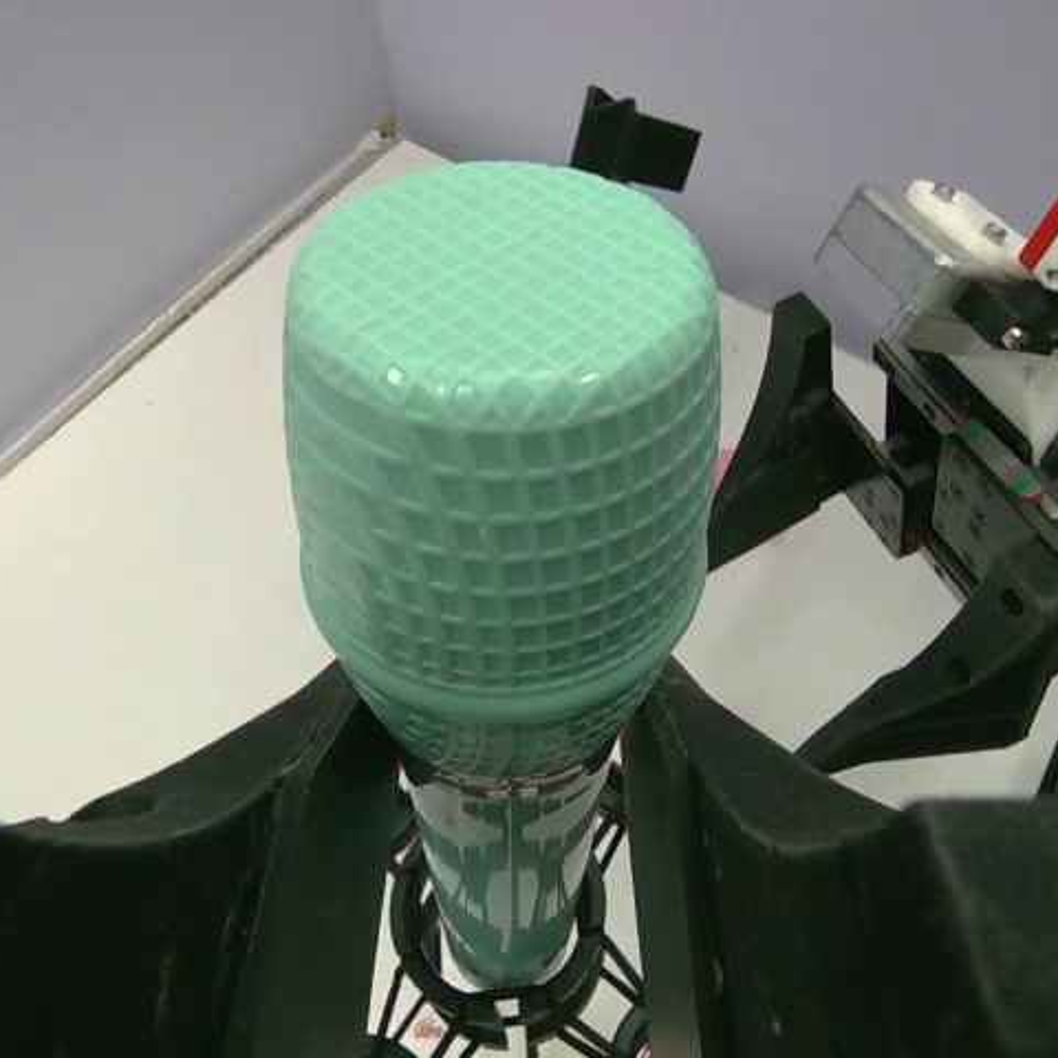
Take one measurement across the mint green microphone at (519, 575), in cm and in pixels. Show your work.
True size ~ 4.0 cm
Endpoints: (303, 575), (704, 575)
Size in pixels = 704 - 303 = 401 px
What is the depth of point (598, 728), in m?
0.095
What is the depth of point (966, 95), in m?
0.545
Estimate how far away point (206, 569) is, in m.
0.589
